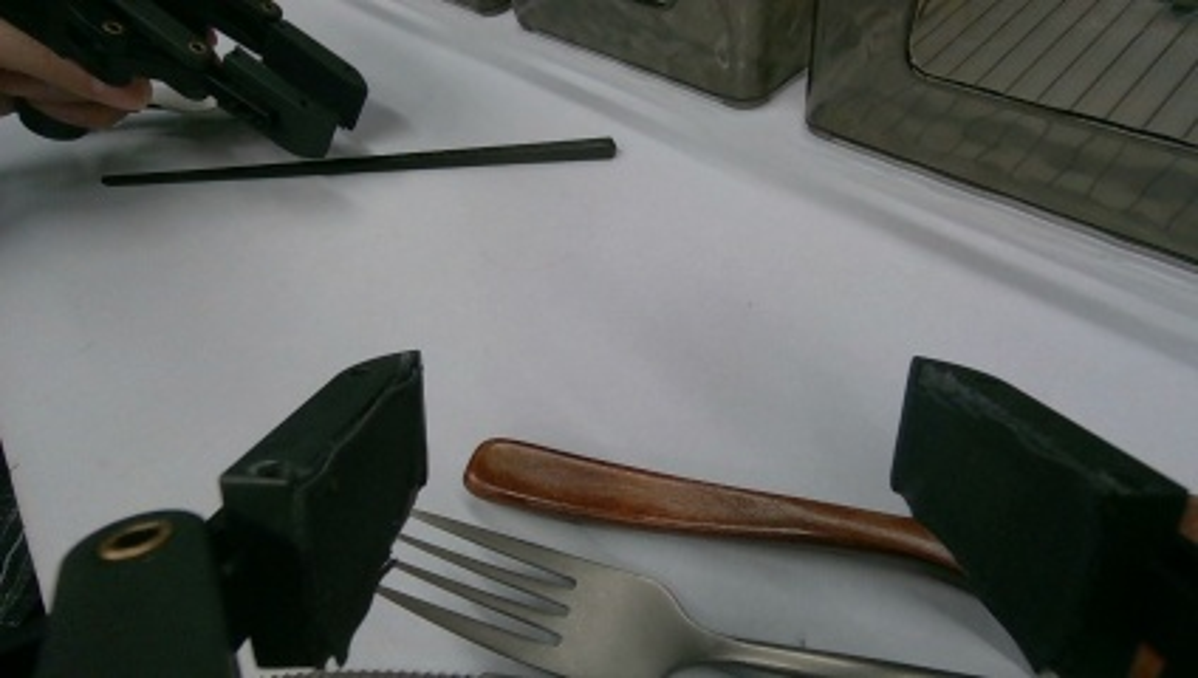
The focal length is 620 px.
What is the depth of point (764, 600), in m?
0.126
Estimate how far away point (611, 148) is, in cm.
22.7
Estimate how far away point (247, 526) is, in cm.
6.0
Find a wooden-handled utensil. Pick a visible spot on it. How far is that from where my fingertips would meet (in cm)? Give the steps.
Where the fingertips would meet: at (647, 375), depth ≈ 11.2 cm
Wooden-handled utensil: at (665, 501), depth ≈ 13.7 cm
Forward = object depth - fingertip depth = 13.7 - 11.2 = 2.5 cm
Right of the fingertips ≈ 0.6 cm
Down from the fingertips ≈ 3.0 cm
Distance = sqrt(forward^2 + right^2 + down^2) = sqrt(2.5^2 + 0.6^2 + 3.0^2) = 4.0 cm
